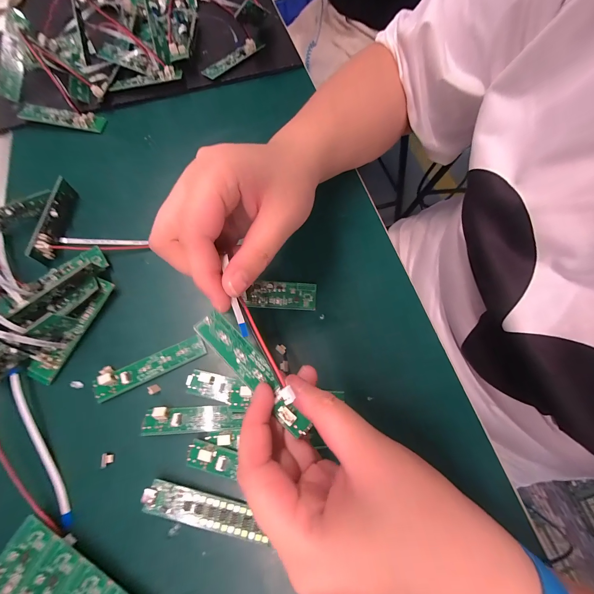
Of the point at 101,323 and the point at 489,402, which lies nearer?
the point at 101,323

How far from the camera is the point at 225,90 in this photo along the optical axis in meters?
0.325

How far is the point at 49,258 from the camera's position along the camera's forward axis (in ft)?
0.796

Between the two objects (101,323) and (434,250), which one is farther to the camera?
(434,250)

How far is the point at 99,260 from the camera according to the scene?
9.31 inches

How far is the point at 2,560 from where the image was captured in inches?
6.26

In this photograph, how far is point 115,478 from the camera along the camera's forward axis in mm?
183

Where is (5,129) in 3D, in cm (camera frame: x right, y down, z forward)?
(-32.5, -18.7, 30.2)

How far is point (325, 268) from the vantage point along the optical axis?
251 mm

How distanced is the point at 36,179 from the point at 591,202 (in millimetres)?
485

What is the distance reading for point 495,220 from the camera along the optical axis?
19.2cm

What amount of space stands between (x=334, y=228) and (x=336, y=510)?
0.220 meters

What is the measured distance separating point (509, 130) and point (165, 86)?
0.352 metres

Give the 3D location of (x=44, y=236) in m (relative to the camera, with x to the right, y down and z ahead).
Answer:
(-0.219, -0.053, 0.234)

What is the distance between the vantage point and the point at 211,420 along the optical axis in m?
0.193

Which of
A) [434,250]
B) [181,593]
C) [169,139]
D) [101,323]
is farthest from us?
[434,250]

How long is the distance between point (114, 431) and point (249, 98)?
36.9 cm

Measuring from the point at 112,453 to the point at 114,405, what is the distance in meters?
0.032

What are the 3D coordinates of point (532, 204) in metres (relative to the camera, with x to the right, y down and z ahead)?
(0.153, -0.060, 0.176)

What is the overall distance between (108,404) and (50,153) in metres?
0.291

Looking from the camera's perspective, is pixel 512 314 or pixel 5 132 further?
pixel 5 132

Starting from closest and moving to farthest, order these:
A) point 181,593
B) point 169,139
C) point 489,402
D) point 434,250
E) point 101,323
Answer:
point 181,593, point 101,323, point 489,402, point 169,139, point 434,250

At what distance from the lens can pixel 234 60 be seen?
1.078 ft
